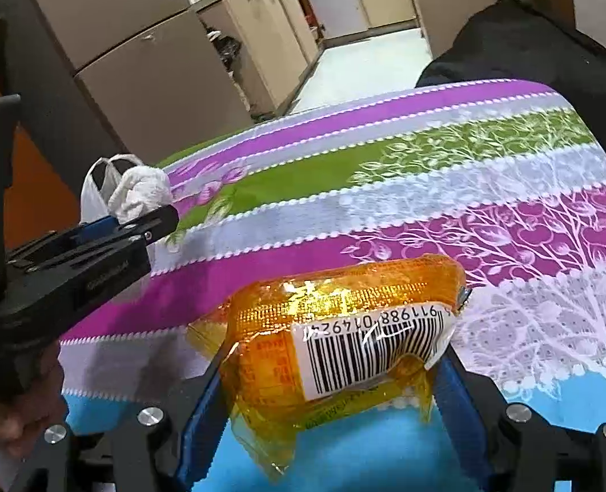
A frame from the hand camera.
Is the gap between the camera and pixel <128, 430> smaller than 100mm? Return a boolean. true
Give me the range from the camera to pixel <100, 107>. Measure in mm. 730mm from the camera.
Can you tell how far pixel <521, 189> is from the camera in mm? It's about 200mm away.
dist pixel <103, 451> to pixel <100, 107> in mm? My estimate is 909mm.
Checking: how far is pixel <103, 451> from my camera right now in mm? About 64mm.
